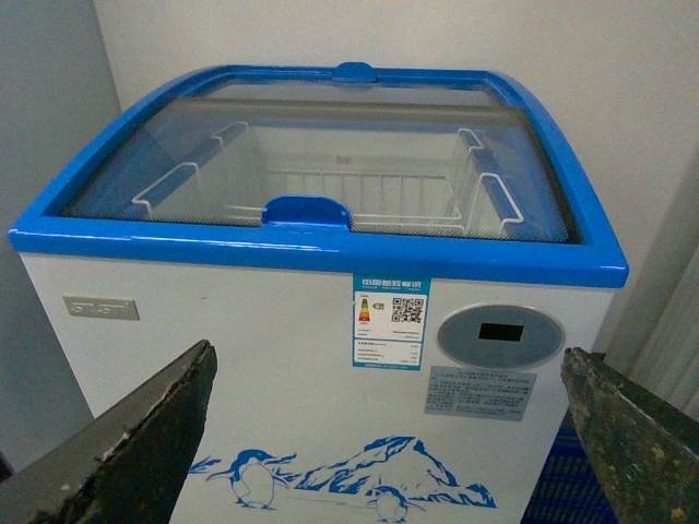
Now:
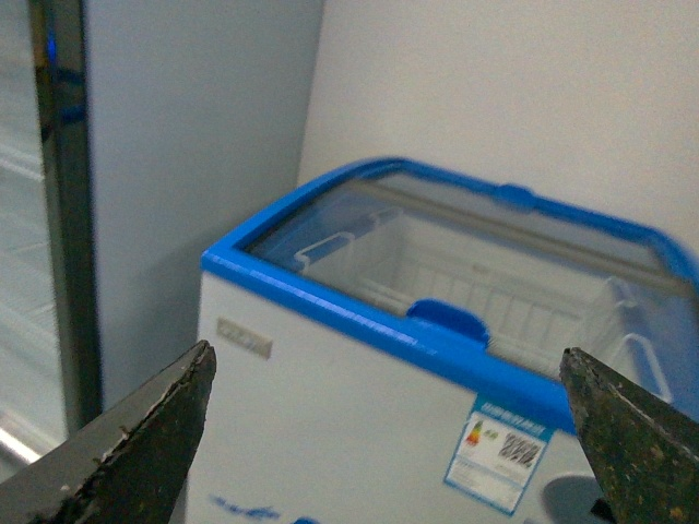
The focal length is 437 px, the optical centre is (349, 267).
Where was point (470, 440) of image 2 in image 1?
[362, 319]
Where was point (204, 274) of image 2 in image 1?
[23, 255]
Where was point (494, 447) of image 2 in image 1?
[384, 316]
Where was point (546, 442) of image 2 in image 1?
[427, 294]
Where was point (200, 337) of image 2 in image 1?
[56, 324]
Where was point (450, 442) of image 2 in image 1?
[346, 328]
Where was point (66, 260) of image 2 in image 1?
out of view
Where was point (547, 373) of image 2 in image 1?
[411, 231]
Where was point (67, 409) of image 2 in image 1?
out of view
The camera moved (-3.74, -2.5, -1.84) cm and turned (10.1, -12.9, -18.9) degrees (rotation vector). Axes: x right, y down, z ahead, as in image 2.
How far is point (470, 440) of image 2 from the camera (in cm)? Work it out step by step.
Match in image 1: (362, 319)
Lens distortion: small
Without the rotation = (362, 319) rotated by (-10.1, 12.9, 18.9) degrees = (431, 420)
Parallax in x = 431 − 470 = -39 px
Pixels from centre = 431 − 349 = 82 px
Depth = (focal length × move right − pixels from centre × move ahead) / parallax = (437 × (-3.74) − 82 × (-1.84)) / (-39) = (-1634.38 − (-150.88)) / (-39) = -1483.5 / (-39) = 38.0 cm
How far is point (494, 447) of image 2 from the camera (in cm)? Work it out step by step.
Match in image 1: (384, 316)
Lens distortion: small
Without the rotation = (384, 316) rotated by (-10.1, 12.9, 18.9) degrees = (455, 426)
Parallax in x = 455 − 494 = -39 px
Pixels from centre = 455 − 349 = 106 px
Depth = (focal length × move right − pixels from centre × move ahead) / parallax = (437 × (-3.74) − 106 × (-1.84)) / (-39) = (-1634.38 − (-195.04)) / (-39) = -1439.34 / (-39) = 36.9 cm
